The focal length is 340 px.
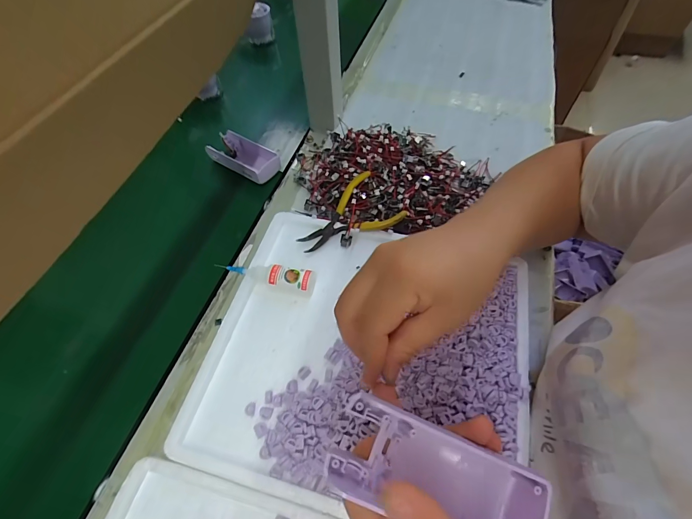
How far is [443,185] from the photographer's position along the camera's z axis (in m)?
0.41

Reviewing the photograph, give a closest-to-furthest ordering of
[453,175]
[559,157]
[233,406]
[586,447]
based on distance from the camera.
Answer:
[586,447], [233,406], [559,157], [453,175]

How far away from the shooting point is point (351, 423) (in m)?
0.27

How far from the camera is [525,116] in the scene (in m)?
0.50

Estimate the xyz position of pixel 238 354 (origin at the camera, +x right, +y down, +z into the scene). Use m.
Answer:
(-0.099, 0.087, 0.313)

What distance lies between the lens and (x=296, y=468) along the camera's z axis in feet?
0.85

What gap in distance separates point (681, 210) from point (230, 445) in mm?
364

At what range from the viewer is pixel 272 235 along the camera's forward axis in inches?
14.80

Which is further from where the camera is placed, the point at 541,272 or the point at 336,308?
the point at 541,272

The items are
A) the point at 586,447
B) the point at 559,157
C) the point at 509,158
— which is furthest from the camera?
the point at 509,158

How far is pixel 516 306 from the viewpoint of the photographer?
322mm

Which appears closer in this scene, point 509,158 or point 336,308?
point 336,308

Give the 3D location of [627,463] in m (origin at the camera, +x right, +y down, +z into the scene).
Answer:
(0.139, 0.100, 0.168)

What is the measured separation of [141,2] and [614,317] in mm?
559

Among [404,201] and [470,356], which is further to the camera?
[404,201]

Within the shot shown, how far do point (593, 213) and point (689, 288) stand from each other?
13.0cm

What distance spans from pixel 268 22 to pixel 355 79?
228mm

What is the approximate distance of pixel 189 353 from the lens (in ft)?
1.10

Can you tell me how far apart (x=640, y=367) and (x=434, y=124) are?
0.42 meters

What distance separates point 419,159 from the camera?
404 millimetres

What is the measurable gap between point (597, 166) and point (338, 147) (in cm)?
27.5

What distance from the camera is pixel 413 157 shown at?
1.310 feet

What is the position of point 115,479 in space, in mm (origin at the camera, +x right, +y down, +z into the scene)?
(-191, 182, 281)
